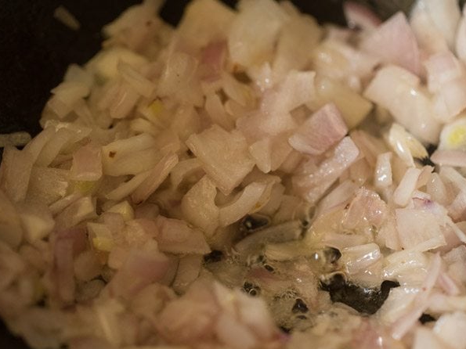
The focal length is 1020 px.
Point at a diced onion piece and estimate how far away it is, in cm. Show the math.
Pixel: (405, 101)
Edges: (377, 72), (438, 138)
Size in the image = √((438 − 377)² + (138 − 72)²) = 90 px
True size ≈ 1.4 cm
Depth = focal length × true size / size in the image = 1020 × 1.4 / 90 = 15.9 cm
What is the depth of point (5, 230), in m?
0.136
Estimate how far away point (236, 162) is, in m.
0.150
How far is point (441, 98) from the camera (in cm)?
15.7
